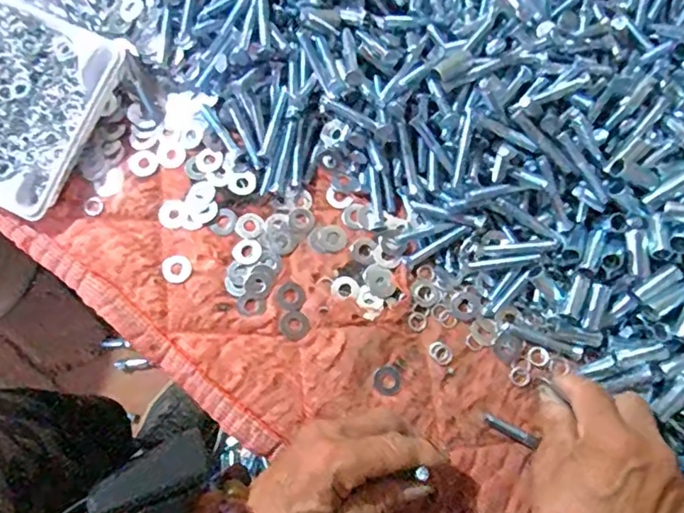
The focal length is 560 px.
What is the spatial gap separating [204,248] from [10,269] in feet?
1.685

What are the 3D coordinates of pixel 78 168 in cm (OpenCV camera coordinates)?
(-21.0, -7.0, 44.6)

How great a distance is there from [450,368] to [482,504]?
96 millimetres

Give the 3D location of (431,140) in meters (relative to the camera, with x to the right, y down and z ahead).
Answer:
(0.068, -0.088, 0.424)

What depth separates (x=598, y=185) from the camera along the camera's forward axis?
15.83 inches

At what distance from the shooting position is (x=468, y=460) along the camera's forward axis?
15.92 inches

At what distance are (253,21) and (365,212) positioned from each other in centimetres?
16.8

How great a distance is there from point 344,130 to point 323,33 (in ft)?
0.245

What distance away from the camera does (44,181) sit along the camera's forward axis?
0.427 meters

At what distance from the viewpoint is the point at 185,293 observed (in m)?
0.424

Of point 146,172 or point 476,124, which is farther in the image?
point 146,172

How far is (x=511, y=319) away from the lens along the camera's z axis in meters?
0.426

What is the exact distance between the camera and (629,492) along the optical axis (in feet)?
1.029

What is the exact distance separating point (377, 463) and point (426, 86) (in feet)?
0.887

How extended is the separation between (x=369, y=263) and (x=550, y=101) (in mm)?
177

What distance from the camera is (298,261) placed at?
43.2 centimetres

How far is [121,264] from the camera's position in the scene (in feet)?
1.397

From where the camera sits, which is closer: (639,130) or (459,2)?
(639,130)

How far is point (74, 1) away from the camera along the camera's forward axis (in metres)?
0.457

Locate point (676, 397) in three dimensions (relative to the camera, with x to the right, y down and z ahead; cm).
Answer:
(22.3, 9.4, 37.4)
